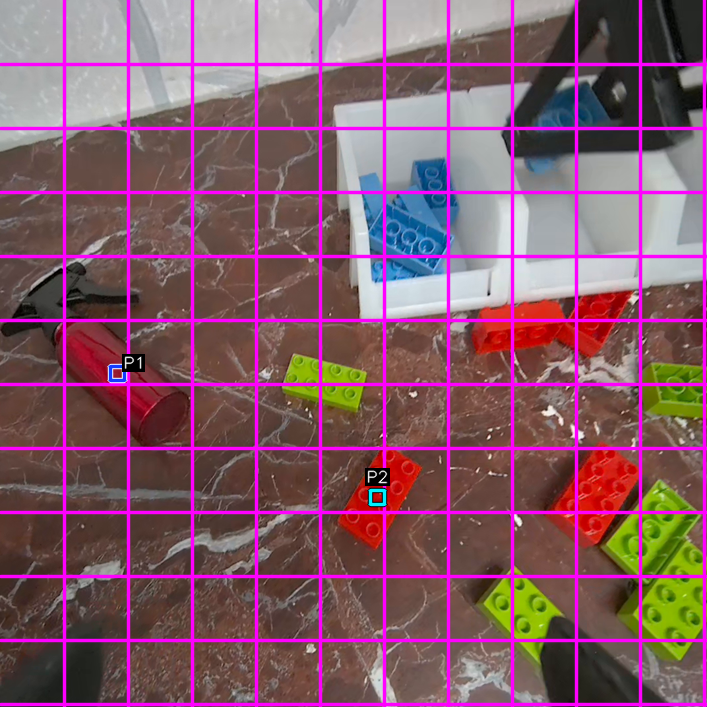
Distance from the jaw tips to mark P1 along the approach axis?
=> About 0.241 m.
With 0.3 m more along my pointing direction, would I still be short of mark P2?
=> No.
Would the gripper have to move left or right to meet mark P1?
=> Left.
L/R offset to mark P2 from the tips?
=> Right: 0.043 m.
